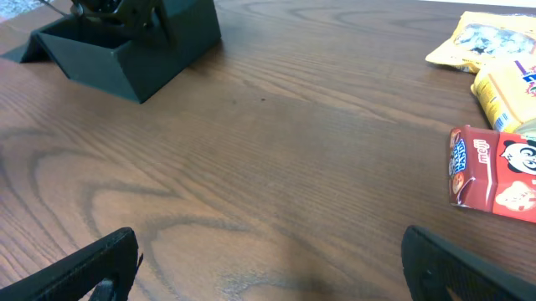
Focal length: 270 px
What is the distance between the camera and the red carton at (492, 162)? Report lengths in cm. Round it. 20 centimetres
What side-to-side motion aligns the claw with the red carton at (492, 162)? Report lengths in cm. Round it. 17 centimetres right
